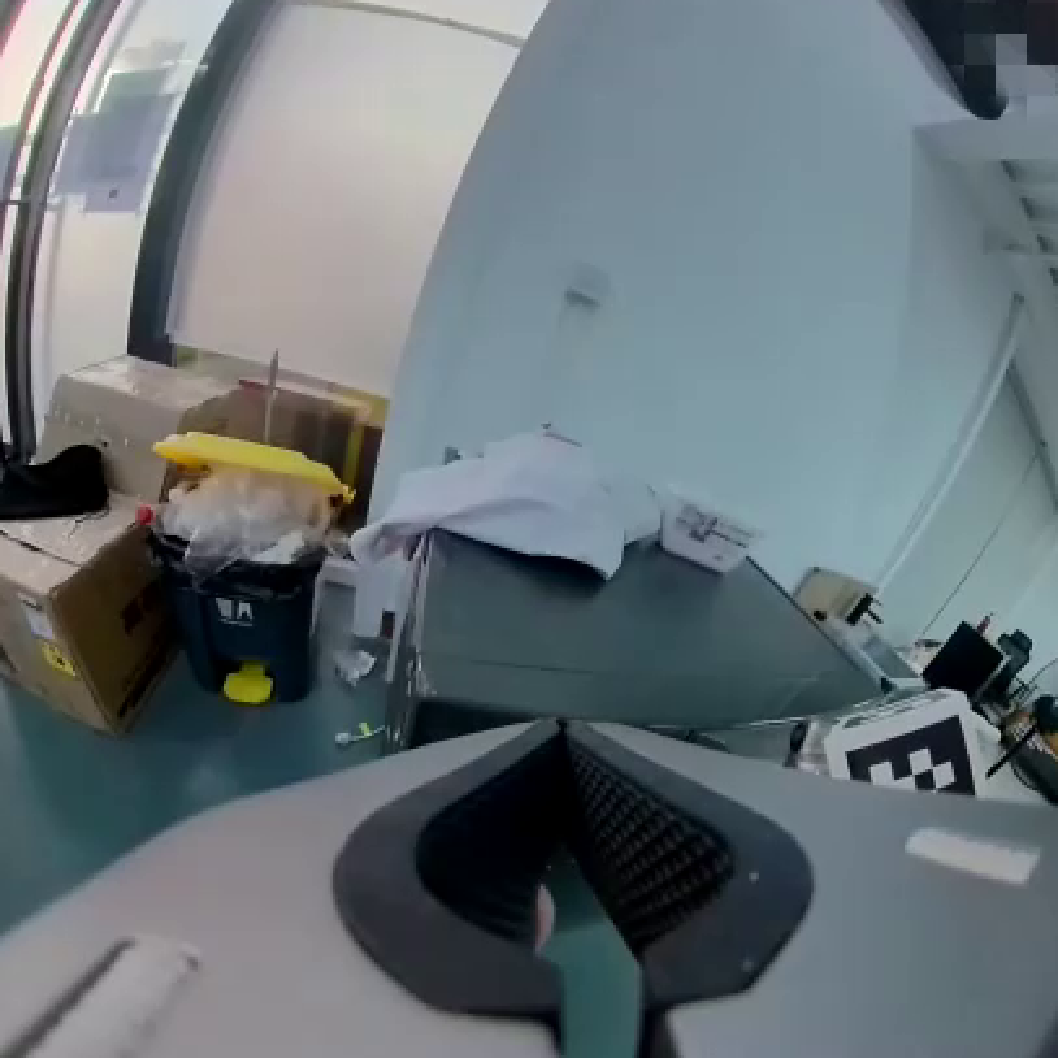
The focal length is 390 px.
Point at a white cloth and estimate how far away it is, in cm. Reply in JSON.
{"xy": [513, 500], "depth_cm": 37.6}
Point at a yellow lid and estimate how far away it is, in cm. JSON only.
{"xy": [258, 461], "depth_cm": 58.5}
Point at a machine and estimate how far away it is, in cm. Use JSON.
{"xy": [604, 638], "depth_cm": 32.5}
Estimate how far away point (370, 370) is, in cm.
111.9
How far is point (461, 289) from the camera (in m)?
0.764
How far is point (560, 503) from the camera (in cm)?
38.5
